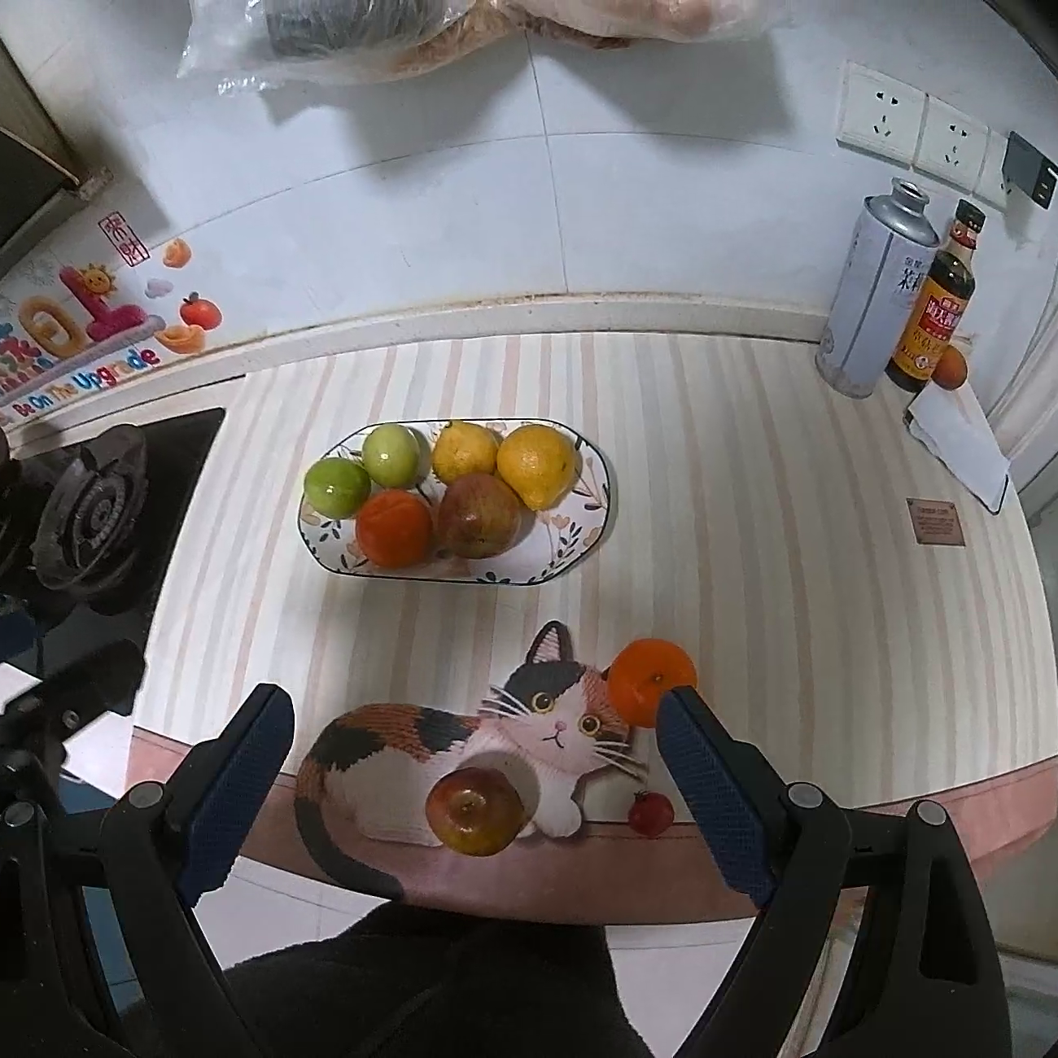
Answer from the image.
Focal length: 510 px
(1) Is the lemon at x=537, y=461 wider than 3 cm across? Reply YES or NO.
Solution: YES.
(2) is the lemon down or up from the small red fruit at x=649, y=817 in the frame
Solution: up
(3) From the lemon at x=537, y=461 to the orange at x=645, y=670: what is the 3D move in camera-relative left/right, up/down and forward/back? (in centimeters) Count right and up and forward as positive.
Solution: [6.5, -14.8, -6.4]
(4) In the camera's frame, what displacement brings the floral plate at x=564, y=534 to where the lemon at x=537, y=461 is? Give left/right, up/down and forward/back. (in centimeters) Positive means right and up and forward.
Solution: [-2.5, 5.5, -2.8]
